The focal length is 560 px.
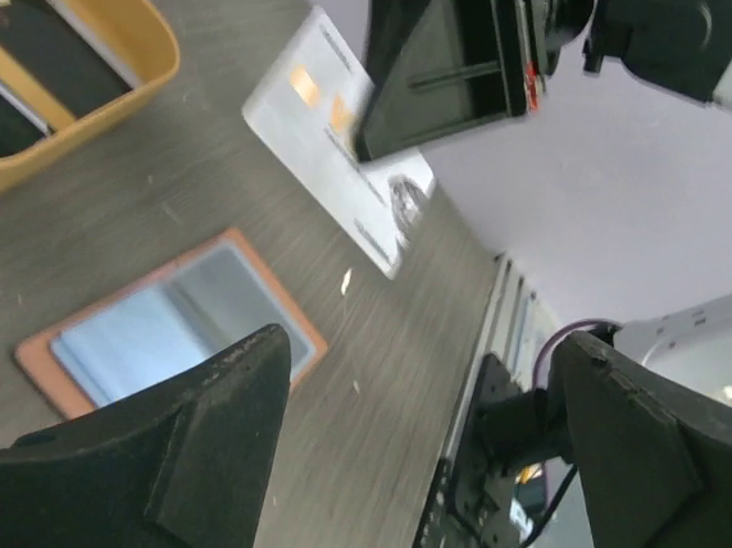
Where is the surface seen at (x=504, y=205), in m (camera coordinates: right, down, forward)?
(0.181, -0.089, 0.705)

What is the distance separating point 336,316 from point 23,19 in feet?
0.85

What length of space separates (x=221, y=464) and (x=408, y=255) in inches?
17.99

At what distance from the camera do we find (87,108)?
328 millimetres

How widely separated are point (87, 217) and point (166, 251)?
0.147ft

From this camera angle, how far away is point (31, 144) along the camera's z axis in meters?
0.28

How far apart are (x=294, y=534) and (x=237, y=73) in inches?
14.24

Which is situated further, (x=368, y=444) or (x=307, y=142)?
(x=368, y=444)

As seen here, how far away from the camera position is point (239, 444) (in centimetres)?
11.3

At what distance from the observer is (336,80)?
19.3cm

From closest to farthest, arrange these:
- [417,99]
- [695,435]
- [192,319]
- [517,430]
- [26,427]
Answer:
[695,435], [417,99], [26,427], [192,319], [517,430]

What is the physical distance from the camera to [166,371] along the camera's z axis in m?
0.30

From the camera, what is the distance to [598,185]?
65.4cm

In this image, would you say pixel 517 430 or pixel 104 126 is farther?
pixel 517 430

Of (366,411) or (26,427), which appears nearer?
(26,427)

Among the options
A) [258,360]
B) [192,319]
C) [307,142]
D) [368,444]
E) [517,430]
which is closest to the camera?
[258,360]

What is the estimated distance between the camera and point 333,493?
1.145 ft

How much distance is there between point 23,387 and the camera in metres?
0.26

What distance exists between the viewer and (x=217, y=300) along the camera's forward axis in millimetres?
340

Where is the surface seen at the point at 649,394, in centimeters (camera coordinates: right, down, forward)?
(4.8, 2.1, 8.8)

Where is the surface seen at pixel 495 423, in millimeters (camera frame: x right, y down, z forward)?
(115, 132, 478)

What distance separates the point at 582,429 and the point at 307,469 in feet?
0.83

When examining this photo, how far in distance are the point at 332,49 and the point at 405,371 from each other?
1.041 feet
